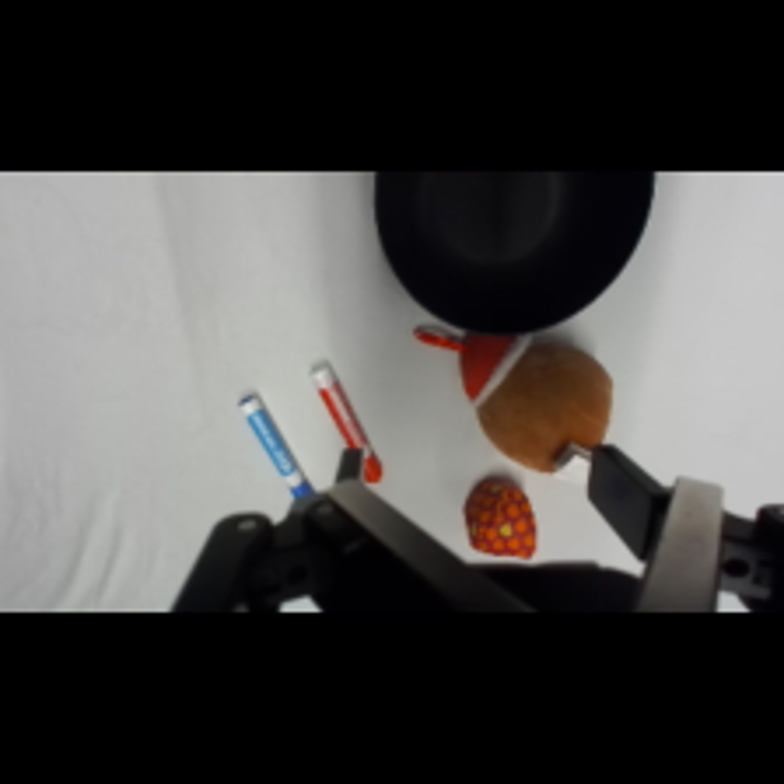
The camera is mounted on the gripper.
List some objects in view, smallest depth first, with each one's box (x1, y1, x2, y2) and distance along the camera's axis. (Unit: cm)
brown plush toy: [416, 329, 612, 472]; 30.8 cm
black bowl: [378, 172, 654, 336]; 33.7 cm
red marker: [312, 364, 382, 483]; 36.7 cm
orange patterned bean bag: [466, 480, 536, 560]; 37.3 cm
blue marker: [242, 396, 315, 500]; 37.8 cm

